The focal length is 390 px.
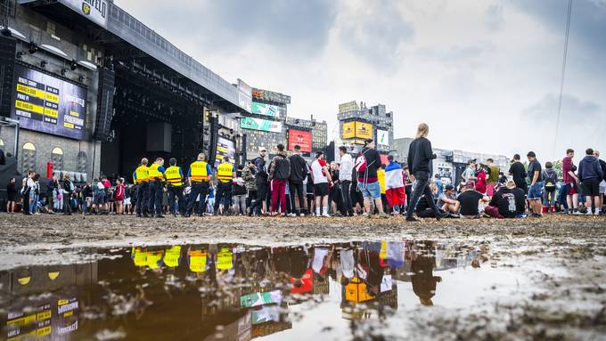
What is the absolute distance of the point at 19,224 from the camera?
6312mm

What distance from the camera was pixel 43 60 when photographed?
52.6 ft

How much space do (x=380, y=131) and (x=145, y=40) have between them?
57559mm

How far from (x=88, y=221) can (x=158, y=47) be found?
15.9m

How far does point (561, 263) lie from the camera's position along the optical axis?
2.16 metres

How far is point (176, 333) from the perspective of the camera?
1.08m

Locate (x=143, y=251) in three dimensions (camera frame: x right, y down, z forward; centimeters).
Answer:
(-115, 58, 279)

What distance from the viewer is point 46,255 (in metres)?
2.58

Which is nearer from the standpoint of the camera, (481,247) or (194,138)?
(481,247)

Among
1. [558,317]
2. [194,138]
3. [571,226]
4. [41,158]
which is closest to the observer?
[558,317]

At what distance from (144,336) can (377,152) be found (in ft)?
23.0

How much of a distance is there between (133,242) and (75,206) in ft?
50.5

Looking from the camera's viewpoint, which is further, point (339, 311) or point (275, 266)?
point (275, 266)

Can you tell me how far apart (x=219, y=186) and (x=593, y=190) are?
9.51 m

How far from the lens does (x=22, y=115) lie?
15.0m

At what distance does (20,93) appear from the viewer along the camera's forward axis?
1480 cm

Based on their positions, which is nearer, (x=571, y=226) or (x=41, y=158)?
(x=571, y=226)

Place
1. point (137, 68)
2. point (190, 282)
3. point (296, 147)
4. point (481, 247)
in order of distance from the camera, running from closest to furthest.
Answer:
point (190, 282), point (481, 247), point (296, 147), point (137, 68)

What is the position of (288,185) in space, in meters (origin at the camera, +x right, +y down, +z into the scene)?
(-0.39, 0.40, 10.34)

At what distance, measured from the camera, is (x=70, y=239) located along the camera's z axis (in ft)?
11.9

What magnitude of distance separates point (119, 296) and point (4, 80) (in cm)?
1554

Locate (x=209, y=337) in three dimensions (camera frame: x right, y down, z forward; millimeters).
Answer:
(-254, 457, 1062)

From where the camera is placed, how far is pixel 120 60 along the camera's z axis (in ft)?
66.4
